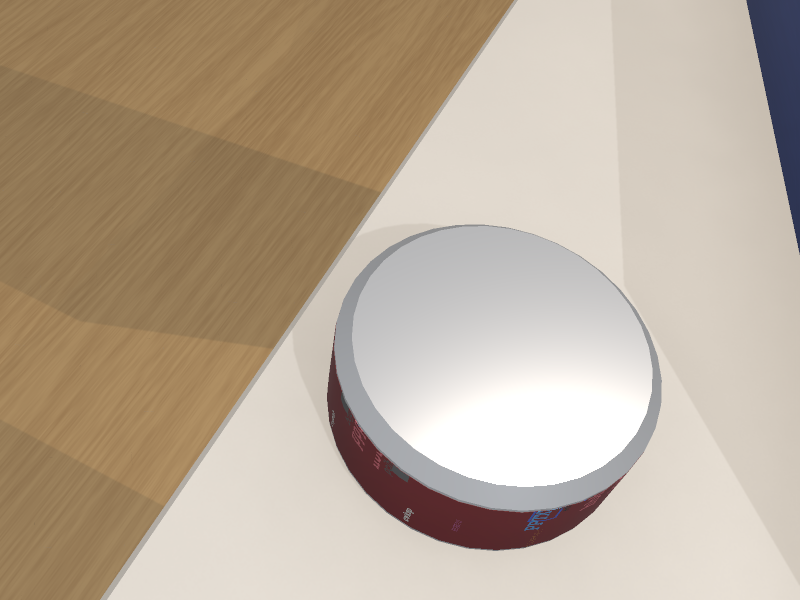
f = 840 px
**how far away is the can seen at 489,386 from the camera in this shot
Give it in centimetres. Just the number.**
20.3

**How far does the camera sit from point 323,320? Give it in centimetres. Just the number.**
25.0

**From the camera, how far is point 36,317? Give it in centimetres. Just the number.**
117.5

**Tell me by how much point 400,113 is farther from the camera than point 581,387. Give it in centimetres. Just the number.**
131.7

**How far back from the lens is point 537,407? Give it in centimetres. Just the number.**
20.2

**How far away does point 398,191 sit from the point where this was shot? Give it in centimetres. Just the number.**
28.5

